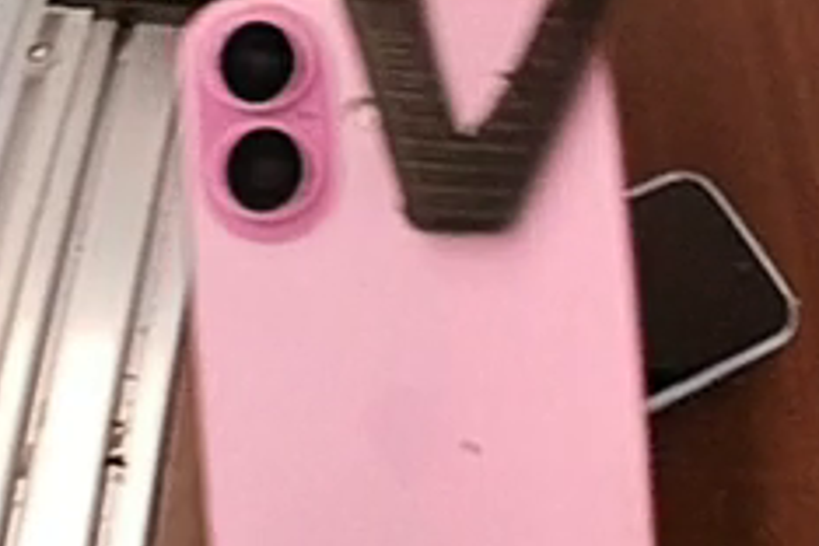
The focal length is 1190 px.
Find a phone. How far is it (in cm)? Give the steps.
Position in the image: (421, 400)
Edge pixels: (200, 443), (643, 408)
Span in the image = √((643 - 200)² + (443 - 408)²) = 444 px
True span ≈ 7.0 cm
Depth = focal length × true span / span in the image = 1190 × 7.0 / 444 = 18.8 cm
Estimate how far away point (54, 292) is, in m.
0.40
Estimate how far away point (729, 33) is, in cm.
48.5
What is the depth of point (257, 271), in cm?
18.4
